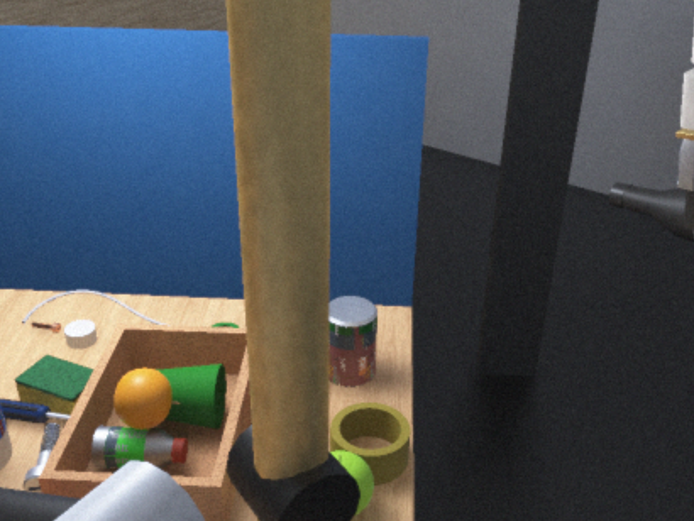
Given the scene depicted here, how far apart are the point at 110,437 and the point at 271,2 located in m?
0.652

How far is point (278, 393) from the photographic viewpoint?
0.618 metres

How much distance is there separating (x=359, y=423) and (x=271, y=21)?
0.657 meters

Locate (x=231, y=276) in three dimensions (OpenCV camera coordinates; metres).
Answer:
(-0.231, 0.032, 1.624)

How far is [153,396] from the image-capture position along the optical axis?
949 millimetres

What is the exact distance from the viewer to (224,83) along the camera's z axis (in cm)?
142.9

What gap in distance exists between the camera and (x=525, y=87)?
2.096m

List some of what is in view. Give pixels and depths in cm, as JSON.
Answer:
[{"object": "cap", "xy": [80, 334], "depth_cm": 120.0}, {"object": "bottle", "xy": [136, 447], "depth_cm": 95.8}, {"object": "can", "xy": [352, 340], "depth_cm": 109.0}]

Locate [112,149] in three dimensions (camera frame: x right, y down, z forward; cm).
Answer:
(-43.1, -20.3, 150.4)

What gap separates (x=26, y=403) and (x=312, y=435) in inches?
22.61

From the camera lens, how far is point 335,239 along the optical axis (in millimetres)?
1568

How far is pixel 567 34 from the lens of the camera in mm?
2025

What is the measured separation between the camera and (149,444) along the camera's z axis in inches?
37.76

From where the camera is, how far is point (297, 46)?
490mm
